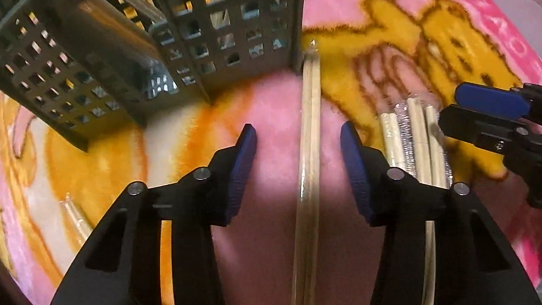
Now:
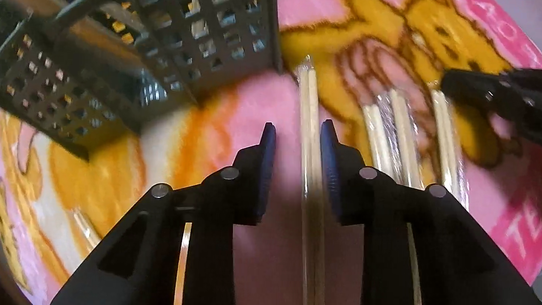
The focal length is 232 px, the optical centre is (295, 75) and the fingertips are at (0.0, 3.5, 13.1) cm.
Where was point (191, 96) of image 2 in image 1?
[203, 91]
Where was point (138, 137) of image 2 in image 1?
[143, 130]
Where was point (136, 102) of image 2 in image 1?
[143, 94]
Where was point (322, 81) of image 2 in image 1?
[339, 85]
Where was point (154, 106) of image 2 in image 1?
[162, 99]
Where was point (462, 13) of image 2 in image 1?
[476, 26]
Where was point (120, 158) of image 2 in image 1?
[121, 150]
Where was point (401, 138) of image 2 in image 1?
[417, 147]
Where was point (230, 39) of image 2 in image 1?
[251, 34]
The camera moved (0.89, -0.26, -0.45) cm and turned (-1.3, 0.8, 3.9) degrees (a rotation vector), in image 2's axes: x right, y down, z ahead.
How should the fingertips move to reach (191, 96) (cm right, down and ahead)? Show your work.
Match in image 1: (203, 91)
Lens distortion: too large to triangulate
Depth: about 12.7 cm
Right of the camera: about -6.2 cm
Down from the camera: about 1.2 cm
From the fingertips = (right, down, depth) - fingertips = (-6.2, 1.2, 12.7) - (0.0, 3.5, 13.1) = (-6.2, -2.3, -0.4) cm
Would closing now pinch that exact spot? no
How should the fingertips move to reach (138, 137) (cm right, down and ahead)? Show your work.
Match in image 1: (143, 130)
Lens distortion: too large to triangulate
Depth: about 12.5 cm
Right of the camera: about -10.5 cm
Down from the camera: about 4.1 cm
From the fingertips = (right, down, depth) - fingertips = (-10.5, 4.1, 12.5) - (0.0, 3.5, 13.1) = (-10.5, 0.6, -0.6) cm
Would closing now pinch that exact spot? no
